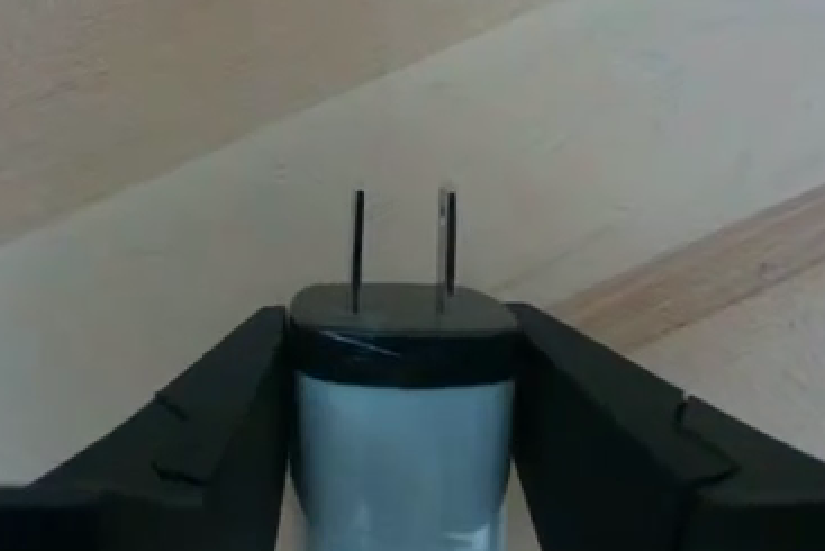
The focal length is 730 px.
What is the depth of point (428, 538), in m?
0.082
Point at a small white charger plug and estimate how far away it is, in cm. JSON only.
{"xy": [401, 448], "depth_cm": 8.1}
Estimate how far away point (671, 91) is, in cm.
10.4
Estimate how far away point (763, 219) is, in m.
0.106
